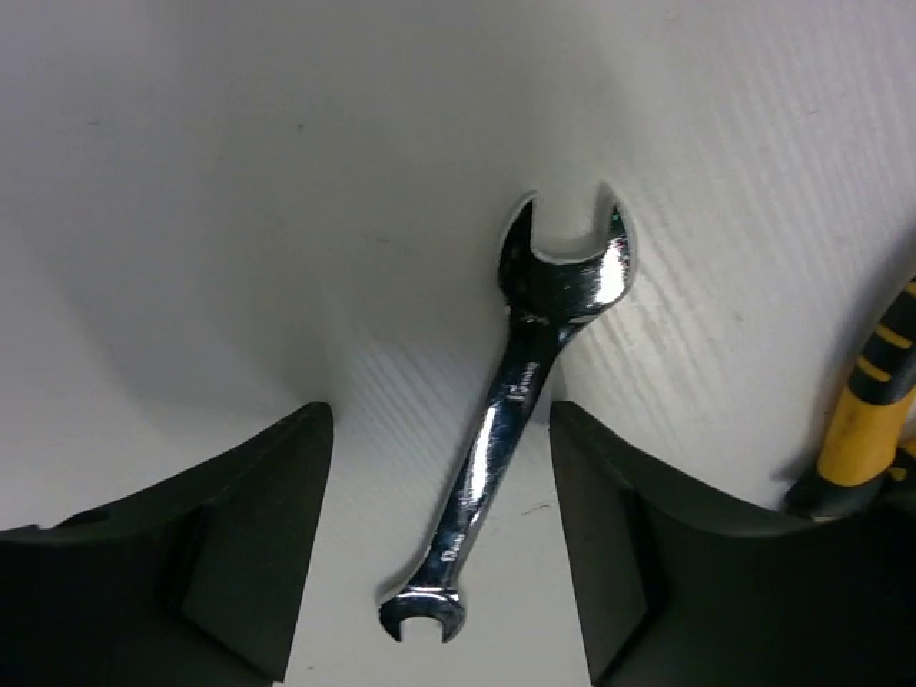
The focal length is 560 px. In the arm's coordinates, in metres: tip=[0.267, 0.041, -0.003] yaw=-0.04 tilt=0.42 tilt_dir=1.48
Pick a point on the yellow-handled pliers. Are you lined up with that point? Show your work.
Yellow-handled pliers: pixel (860, 458)
Spot straight below the gripper: (439, 412)
Gap right in the picture ≈ 0.106 m
Gap up in the picture ≈ -0.007 m
Picture right, in the arm's axes = (cos(yaw), sin(yaw)) = (cos(-0.04), sin(-0.04)) = (0.999, -0.040)
Picture up, in the arm's axes = (-sin(yaw), cos(yaw)) = (0.040, 0.999)
Move = gap right × picture right + gap up × picture up = 0.106 × (0.999, -0.040) + (-0.007) × (0.040, 0.999) = (0.106, -0.011) m
Target = tip + move = (0.267, 0.041) + (0.106, -0.011) = (0.373, 0.030) m
Distance to move = √(0.106² + (-0.011)²) = 0.107 m
Lined up (within 0.02 m)? 0.107 ≥ 0.02, so no
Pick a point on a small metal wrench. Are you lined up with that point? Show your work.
Small metal wrench: pixel (554, 299)
Spot straight below the gripper: (439, 412)
Gap right in the picture ≈ 0.027 m
Gap up in the picture ≈ 0.033 m
Picture right, in the arm's axes = (cos(yaw), sin(yaw)) = (cos(-0.04), sin(-0.04)) = (0.999, -0.040)
Picture up, in the arm's axes = (-sin(yaw), cos(yaw)) = (0.040, 0.999)
Move = gap right × picture right + gap up × picture up = 0.027 × (0.999, -0.040) + 0.033 × (0.040, 0.999) = (0.028, 0.032) m
Target = tip + move = (0.267, 0.041) + (0.028, 0.032) = (0.295, 0.073) m
Distance to move = √(0.028² + 0.032²) = 0.043 m
Lined up (within 0.02 m)? 0.043 ≥ 0.02, so no
